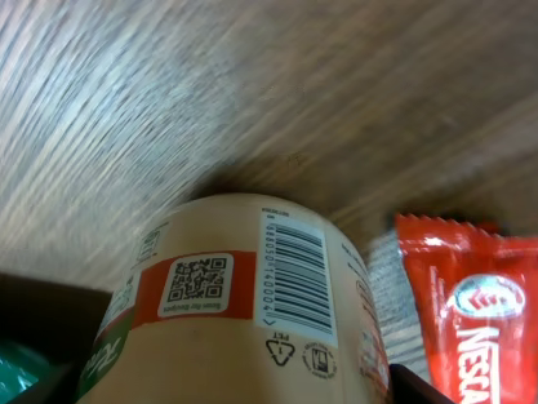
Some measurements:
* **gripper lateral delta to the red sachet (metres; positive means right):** 0.06
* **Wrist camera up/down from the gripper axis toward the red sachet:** up
